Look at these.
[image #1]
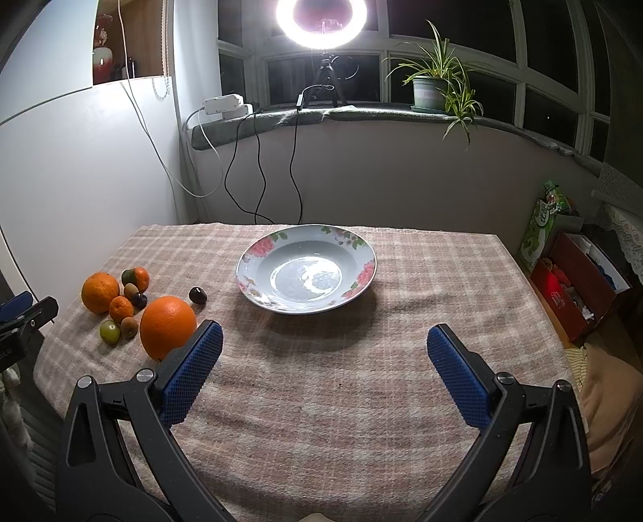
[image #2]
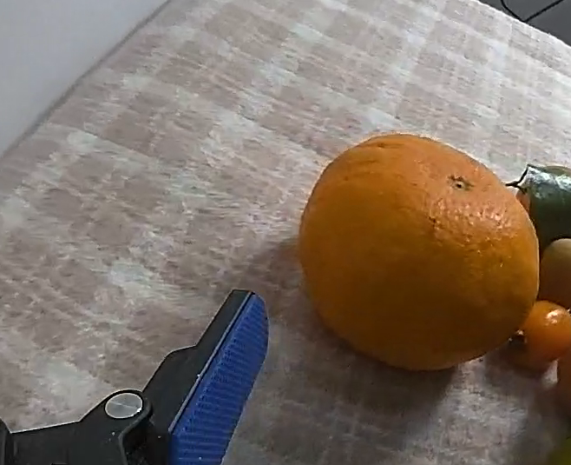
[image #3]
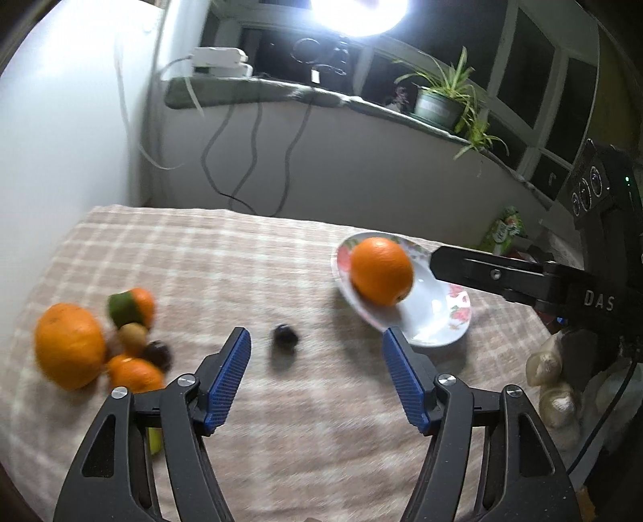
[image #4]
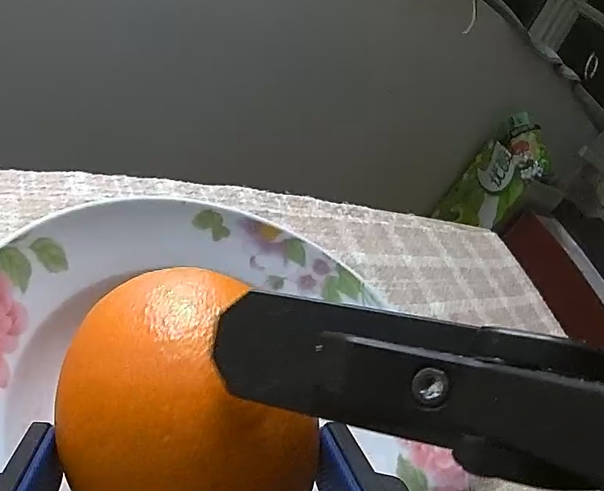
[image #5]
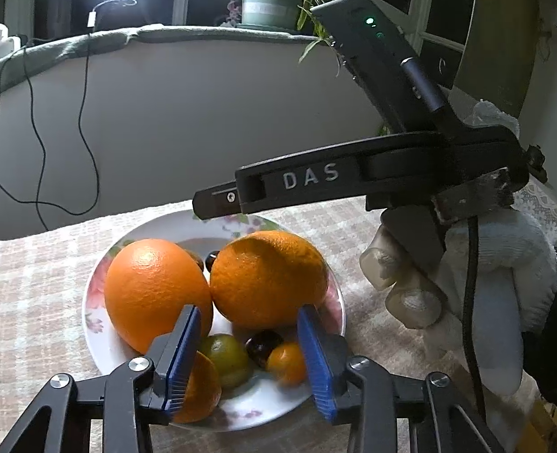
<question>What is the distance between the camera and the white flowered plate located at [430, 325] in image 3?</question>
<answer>0.250 m</answer>
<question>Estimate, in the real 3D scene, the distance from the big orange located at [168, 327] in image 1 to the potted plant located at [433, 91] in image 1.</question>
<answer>0.771 m</answer>
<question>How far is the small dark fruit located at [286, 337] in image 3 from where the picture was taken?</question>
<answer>0.198 m</answer>
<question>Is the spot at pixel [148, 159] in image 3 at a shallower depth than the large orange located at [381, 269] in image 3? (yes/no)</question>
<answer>no</answer>
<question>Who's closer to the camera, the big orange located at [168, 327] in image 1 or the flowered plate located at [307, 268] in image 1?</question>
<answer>the big orange</answer>
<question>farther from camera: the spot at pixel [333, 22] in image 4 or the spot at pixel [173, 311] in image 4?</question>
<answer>the spot at pixel [333, 22] in image 4</answer>
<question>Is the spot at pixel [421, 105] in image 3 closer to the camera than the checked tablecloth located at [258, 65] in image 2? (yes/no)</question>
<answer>no</answer>
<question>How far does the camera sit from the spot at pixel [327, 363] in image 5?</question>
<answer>0.077 m</answer>
